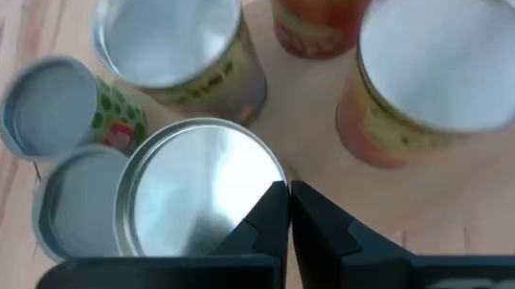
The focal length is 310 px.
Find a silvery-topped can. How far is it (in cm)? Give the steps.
Position in the image: (66, 110)
Edges: (72, 58), (72, 151)
Size in pixels = 151 - 58 = 93 px
Actual size ≈ 5.5 cm
Depth = focal length × actual size / size in pixels = 310 × 5.5 / 93 = 18.3 cm
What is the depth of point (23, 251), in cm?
27.1
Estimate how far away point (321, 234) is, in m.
0.069
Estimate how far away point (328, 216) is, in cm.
7.6
